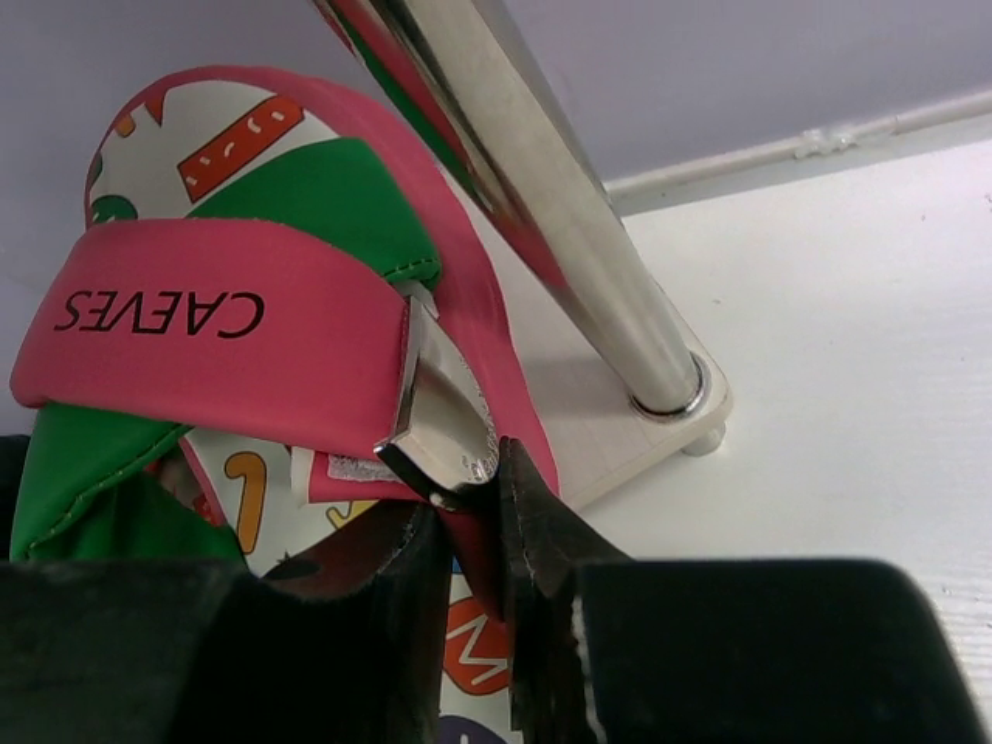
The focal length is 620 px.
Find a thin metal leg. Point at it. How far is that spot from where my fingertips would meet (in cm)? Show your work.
Where the fingertips would meet: at (477, 455), depth ≈ 14.9 cm
Thin metal leg: at (456, 68), depth ≈ 9.1 cm
Ahead = object depth - fingertip depth = 9.1 - 14.9 = -5.8 cm
Right of the fingertips ≈ -0.1 cm
Down from the fingertips ≈ -6.5 cm
Total distance = √(ahead² + right² + down²) = √((-5.8)² + (-0.1)² + (-6.5)²) = 8.7 cm
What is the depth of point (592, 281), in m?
0.145
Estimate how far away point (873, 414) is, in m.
0.252
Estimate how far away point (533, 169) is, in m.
0.111
